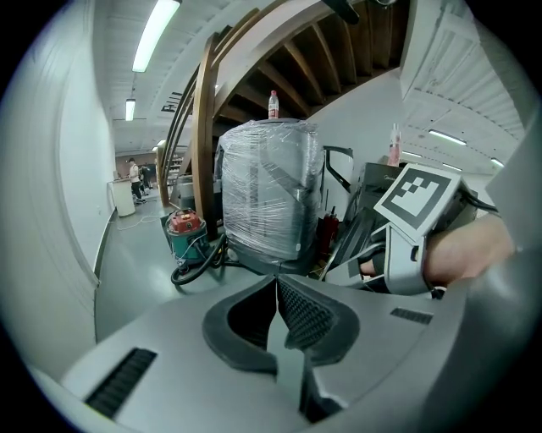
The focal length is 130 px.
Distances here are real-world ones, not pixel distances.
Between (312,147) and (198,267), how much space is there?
120.9cm

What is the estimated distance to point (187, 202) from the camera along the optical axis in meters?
1.296

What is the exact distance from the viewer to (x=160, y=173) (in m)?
2.007

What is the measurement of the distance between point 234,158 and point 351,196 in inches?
48.92

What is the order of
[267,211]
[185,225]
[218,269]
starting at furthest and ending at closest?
[218,269]
[185,225]
[267,211]

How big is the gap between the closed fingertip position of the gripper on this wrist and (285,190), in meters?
0.599

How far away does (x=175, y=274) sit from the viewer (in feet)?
2.627

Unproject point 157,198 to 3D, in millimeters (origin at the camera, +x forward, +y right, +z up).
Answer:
(2816, -3163, 443)

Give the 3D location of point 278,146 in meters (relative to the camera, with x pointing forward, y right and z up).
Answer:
(0.629, 0.033, 0.360)

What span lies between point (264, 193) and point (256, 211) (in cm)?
13.1

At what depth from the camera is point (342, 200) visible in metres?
1.290

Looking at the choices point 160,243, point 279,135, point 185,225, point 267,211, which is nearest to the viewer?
point 279,135

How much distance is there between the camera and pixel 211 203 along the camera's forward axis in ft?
3.973

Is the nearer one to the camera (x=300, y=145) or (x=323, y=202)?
(x=300, y=145)

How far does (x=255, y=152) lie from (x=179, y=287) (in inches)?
42.19

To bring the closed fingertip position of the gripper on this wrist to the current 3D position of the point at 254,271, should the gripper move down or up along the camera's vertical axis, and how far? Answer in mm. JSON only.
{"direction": "down", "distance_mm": 415}

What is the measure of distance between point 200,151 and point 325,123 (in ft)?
5.461

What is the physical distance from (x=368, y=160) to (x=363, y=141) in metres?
0.261

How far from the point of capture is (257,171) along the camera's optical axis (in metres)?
0.704

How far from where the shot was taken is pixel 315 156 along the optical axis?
2.254 ft

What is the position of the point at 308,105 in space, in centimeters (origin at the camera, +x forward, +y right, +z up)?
(143.2, 51.7, 154.4)

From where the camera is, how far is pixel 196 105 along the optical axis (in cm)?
83.4

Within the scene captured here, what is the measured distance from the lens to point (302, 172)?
26.36 inches

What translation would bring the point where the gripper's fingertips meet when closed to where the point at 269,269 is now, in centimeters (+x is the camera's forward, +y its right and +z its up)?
(73.5, -2.4, -33.3)

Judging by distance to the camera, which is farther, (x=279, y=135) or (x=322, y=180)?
(x=322, y=180)

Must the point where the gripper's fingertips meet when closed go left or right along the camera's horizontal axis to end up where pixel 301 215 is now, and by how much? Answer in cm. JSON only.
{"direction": "right", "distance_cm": 15.7}

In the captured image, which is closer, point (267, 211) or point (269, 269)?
point (267, 211)
